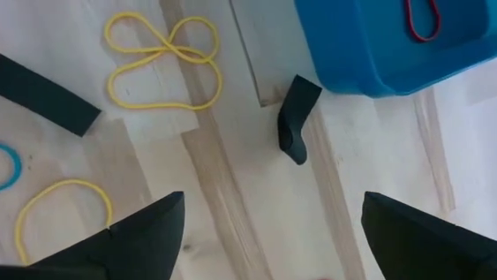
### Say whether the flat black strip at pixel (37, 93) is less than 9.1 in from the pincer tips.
Yes.

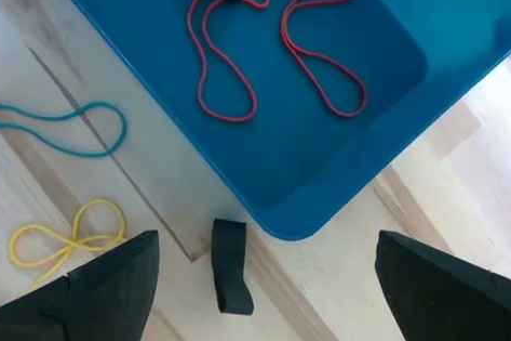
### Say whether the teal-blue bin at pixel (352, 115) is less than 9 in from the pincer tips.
Yes.

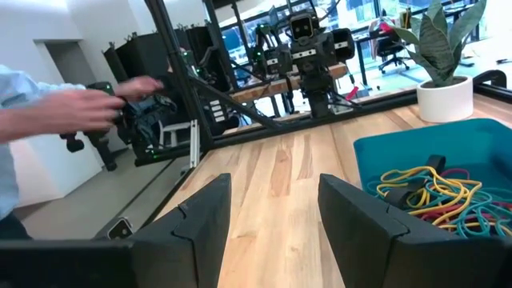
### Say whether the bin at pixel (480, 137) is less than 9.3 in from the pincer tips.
No.

